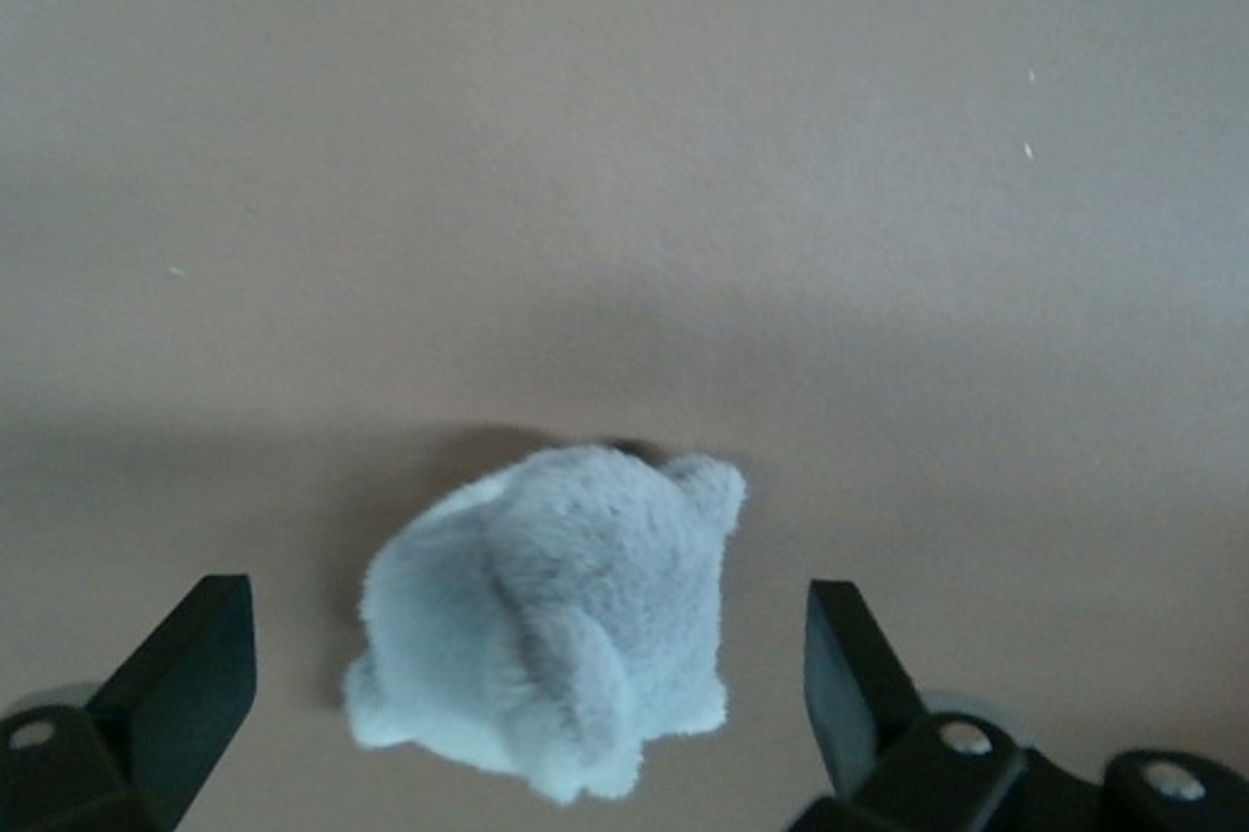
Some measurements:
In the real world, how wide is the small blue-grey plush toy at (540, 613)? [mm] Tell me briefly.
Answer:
For the small blue-grey plush toy at (540, 613), the width is 89 mm.
